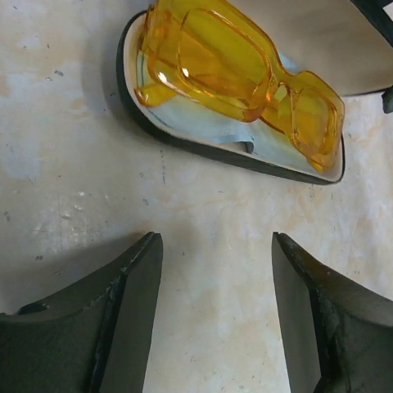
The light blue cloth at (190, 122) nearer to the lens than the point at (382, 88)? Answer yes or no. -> yes
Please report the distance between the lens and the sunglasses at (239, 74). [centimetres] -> around 16.6 centimetres
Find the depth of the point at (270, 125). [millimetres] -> around 184 millimetres
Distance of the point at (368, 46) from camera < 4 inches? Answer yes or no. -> no
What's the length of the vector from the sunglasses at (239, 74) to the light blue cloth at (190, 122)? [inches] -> around 1.4 inches
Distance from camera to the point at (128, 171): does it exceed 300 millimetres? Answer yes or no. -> no
